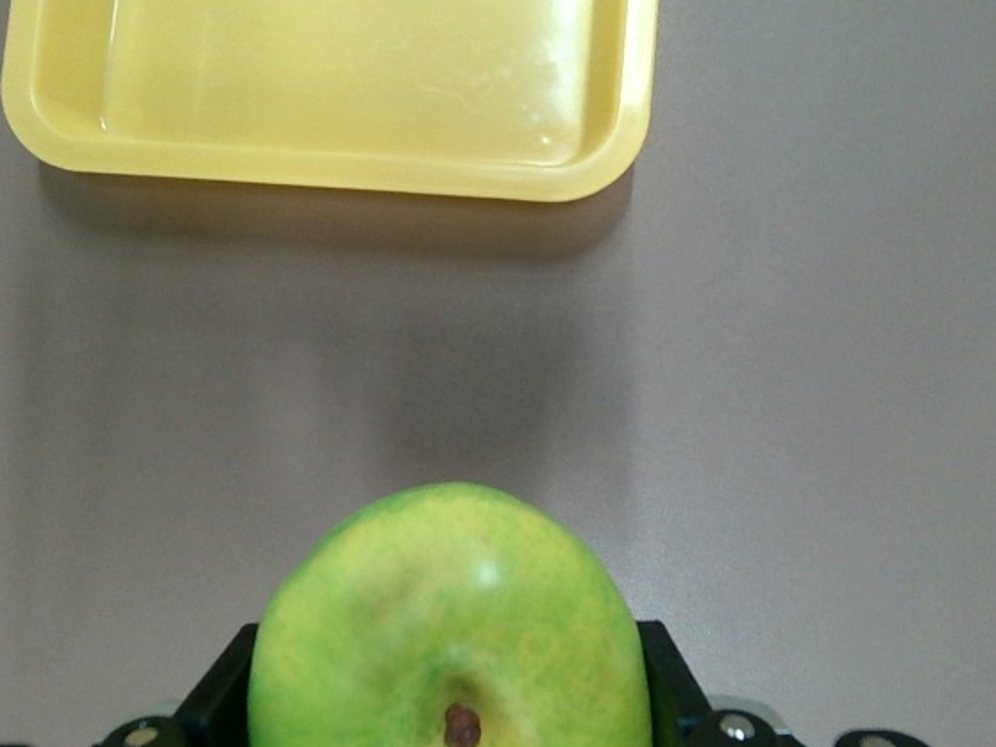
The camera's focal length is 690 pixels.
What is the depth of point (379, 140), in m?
0.294
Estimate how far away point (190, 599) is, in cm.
28.9
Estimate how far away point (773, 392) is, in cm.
28.3
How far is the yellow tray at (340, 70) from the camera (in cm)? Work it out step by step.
Actual size ≈ 25.7 cm
Opposite edges: (2, 81), (651, 81)
Size in pixels = 651 - 2 = 649 px
Depth = focal length * actual size / size in pixels = 690 * 25.7 / 649 = 27.3 cm
